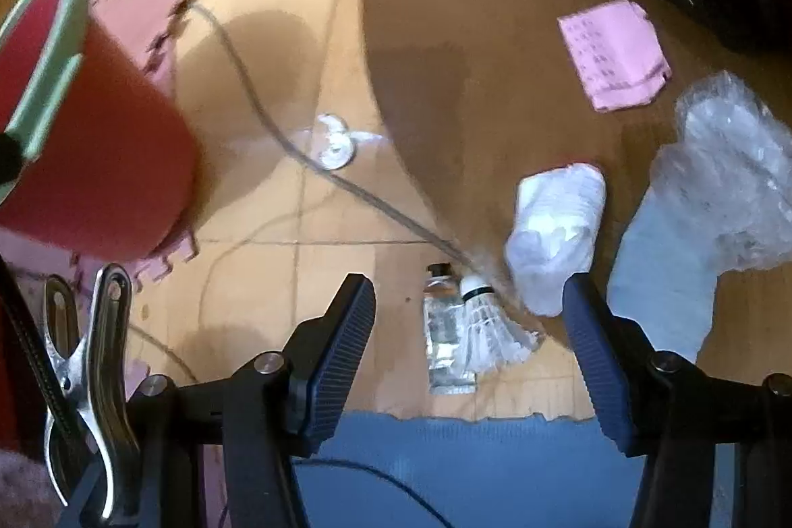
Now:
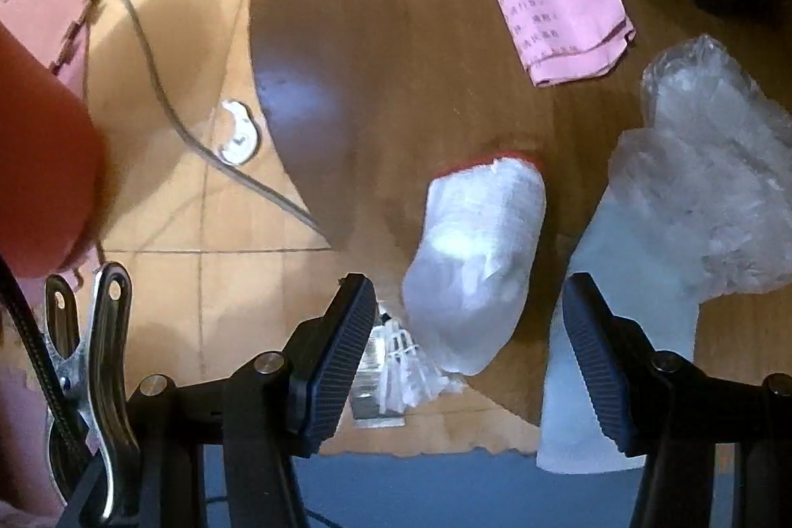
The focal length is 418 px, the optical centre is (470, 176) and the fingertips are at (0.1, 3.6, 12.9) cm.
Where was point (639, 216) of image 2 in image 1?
[672, 208]
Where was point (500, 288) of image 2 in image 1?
[575, 256]
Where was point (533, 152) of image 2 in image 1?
[596, 159]
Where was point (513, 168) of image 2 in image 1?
[582, 170]
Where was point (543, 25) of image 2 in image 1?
[601, 65]
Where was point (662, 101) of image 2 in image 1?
[690, 123]
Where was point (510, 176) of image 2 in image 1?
[580, 175]
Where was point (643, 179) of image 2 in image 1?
[674, 180]
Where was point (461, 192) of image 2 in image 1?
[544, 186]
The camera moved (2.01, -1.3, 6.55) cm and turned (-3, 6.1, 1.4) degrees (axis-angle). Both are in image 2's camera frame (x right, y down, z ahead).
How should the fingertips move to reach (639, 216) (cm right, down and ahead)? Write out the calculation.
Match in image 1: (672, 208)
Lens distortion: large, but it has little effect on this depth
With the camera's turn undone = (672, 208) rotated by (3, -6.1, -1.4) degrees = (620, 181)
Disparity in y = 181 - 216 = -35 px
Pixels from centre = 181 - 176 = 5 px
Depth = (focal length × move down - pixels from centre × move ahead) / disparity = (418 × (-1.3) - 5 × 6.55) / (-35) = (-543.4 - 32.75) / (-35) = -576.15 / (-35) = 16.5 cm
Right of the camera ≈ 7.1 cm
Down from the camera ≈ 1.7 cm
From the fingertips = (right, down, depth) - fingertips = (7.1, 1.7, 16.5) - (0.1, 3.6, 12.9) = (7.0, -1.9, 3.6) cm
Between the fingers? no
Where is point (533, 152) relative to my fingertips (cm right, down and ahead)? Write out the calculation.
Match in image 1: (596, 159)
Lens distortion: too large to triangulate
Estimated depth ≈ 19.2 cm
Right of the camera = (x - centre x) × depth / focal length = (533 - 470) × 19.2 / 418 = 2.9 cm
Down from the camera = (y - centre y) × depth / focal length = (152 - 176) × 19.2 / 418 = -1.1 cm
From the fingertips = (right, down, depth) - fingertips = (2.9, -1.1, 19.2) - (0.1, 3.6, 12.9) = (2.8, -4.7, 6.3) cm
Between the fingers? no
